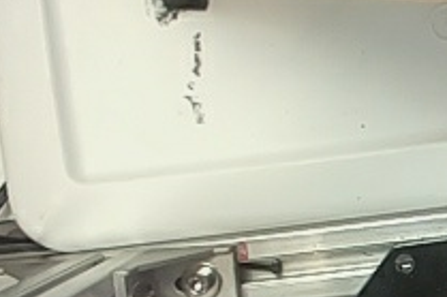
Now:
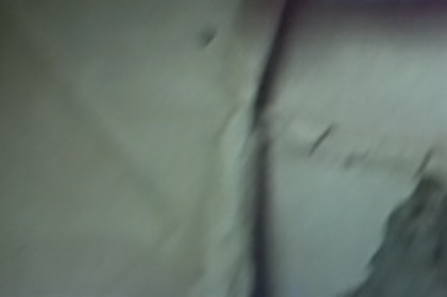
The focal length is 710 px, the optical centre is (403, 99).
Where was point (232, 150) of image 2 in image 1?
out of view
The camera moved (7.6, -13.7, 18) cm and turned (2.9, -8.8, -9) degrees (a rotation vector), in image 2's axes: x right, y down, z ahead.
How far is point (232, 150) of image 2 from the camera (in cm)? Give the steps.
In image 1: out of view, so can't triangulate
Depth ≈ 11.3 cm
